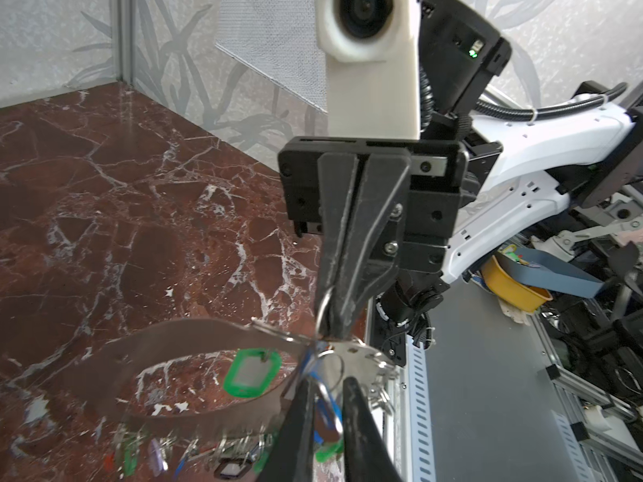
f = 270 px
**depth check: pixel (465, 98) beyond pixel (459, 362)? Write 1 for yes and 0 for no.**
0

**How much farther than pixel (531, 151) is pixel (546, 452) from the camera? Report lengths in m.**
0.218 metres

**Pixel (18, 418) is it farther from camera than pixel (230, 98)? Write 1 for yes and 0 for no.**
0

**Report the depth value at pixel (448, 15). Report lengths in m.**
0.164 metres

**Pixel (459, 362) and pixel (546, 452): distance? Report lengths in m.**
0.202 metres

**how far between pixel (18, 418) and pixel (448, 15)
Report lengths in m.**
0.462 metres

